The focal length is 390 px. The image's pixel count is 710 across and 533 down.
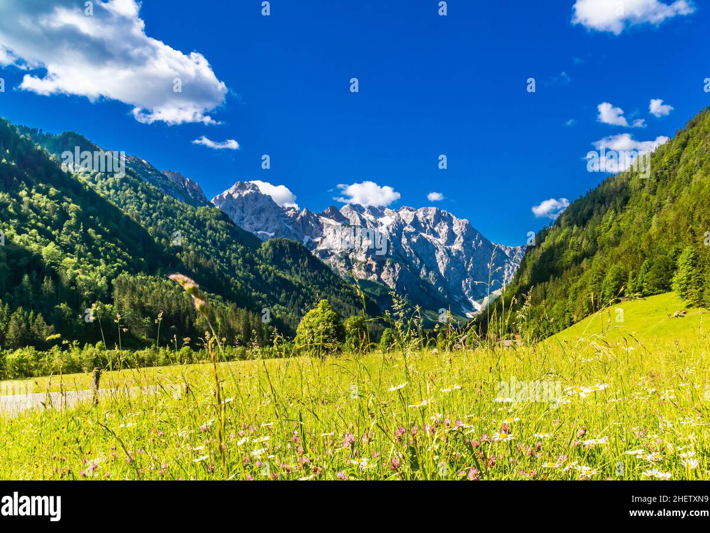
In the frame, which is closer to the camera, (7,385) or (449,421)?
(449,421)

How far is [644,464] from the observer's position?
279 centimetres

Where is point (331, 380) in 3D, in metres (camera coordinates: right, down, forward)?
(-0.37, 1.84, 6.27)

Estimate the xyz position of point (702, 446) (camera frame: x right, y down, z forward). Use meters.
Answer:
(2.62, 1.36, 2.93)

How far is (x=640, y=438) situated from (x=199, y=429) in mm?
3956

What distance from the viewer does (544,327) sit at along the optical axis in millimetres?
6600

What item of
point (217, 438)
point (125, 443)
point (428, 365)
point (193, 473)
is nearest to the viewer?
point (193, 473)

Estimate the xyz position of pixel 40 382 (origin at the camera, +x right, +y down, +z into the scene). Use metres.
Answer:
(-12.71, 4.71, 15.72)

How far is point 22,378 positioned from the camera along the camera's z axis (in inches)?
637

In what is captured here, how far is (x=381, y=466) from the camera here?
2.66 metres

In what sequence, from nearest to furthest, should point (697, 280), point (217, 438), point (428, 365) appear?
1. point (217, 438)
2. point (428, 365)
3. point (697, 280)

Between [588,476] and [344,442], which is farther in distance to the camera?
[344,442]

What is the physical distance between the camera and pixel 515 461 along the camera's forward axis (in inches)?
108

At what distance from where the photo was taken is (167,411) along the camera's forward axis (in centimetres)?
516

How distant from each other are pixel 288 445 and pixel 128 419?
3740mm

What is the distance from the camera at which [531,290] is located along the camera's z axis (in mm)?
4621

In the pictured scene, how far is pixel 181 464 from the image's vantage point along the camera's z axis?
313 cm

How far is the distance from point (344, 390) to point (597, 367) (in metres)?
4.26

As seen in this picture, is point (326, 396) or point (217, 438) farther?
point (326, 396)

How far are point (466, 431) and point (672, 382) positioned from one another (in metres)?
3.86

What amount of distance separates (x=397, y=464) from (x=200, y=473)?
1.52m

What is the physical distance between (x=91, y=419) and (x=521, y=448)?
6223mm

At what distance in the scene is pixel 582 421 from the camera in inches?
137
